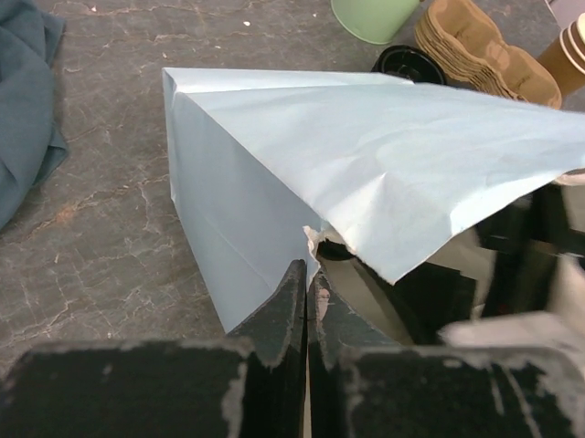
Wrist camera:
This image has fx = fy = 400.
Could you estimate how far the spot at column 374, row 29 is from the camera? The depth of the spot at column 374, row 29 is 50.4 cm.
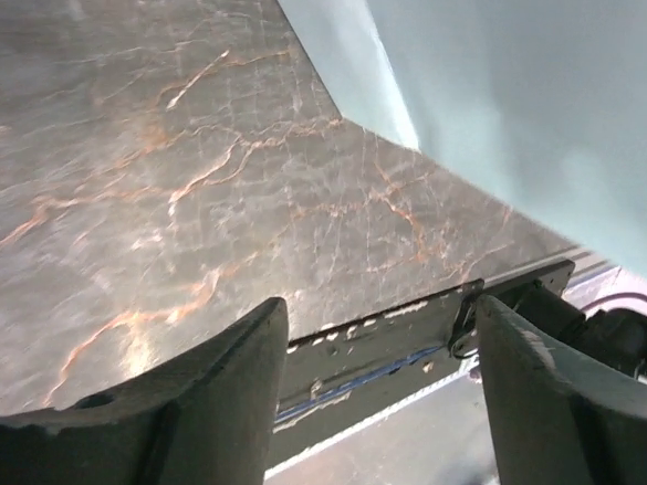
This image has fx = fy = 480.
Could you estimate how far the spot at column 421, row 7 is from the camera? The depth of the spot at column 421, row 7 is 13.3 cm.
